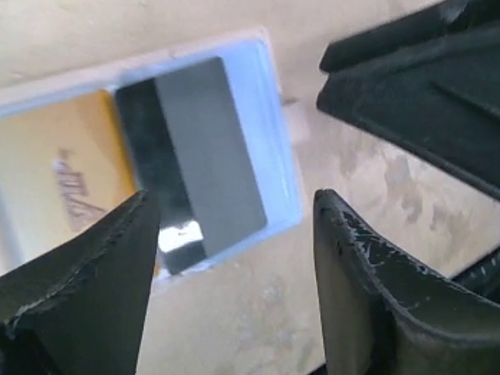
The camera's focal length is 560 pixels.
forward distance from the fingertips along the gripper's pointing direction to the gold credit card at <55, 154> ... 6 cm
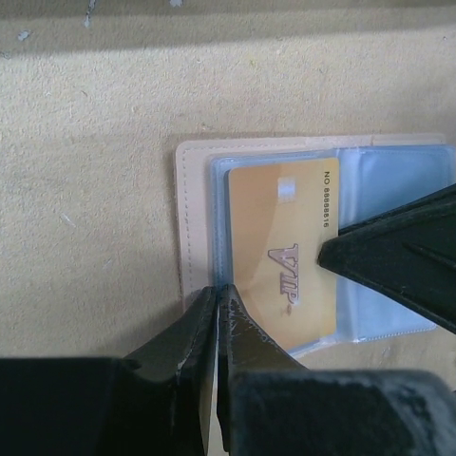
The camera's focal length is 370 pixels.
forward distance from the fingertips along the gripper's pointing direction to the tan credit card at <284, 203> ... 3 cm
